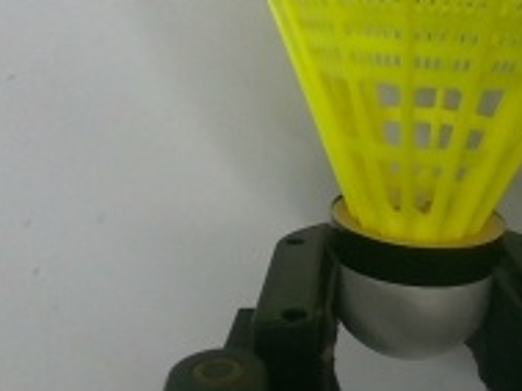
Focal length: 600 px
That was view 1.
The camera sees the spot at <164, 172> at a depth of 5.1 in.
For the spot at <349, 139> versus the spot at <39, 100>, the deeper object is the spot at <39, 100>.
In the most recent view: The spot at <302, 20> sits 2.8 in from the camera.
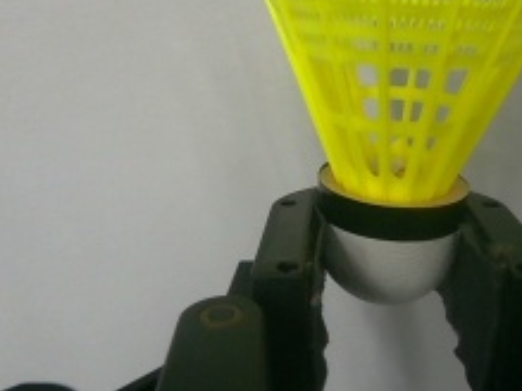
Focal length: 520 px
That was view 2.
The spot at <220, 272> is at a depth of 5.7 in.
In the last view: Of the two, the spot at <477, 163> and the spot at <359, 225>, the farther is the spot at <477, 163>.
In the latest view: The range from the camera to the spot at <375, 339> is 5.4 in.
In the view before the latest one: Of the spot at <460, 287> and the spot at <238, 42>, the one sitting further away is the spot at <238, 42>.
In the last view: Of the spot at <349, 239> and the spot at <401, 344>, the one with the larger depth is the spot at <401, 344>.
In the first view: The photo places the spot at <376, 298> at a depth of 3.2 in.
